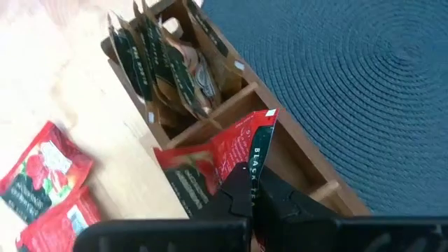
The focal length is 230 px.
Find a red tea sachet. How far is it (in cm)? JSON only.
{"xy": [50, 170], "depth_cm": 18.8}
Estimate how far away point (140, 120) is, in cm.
19.9
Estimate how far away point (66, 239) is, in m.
0.171
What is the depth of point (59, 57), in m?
0.221
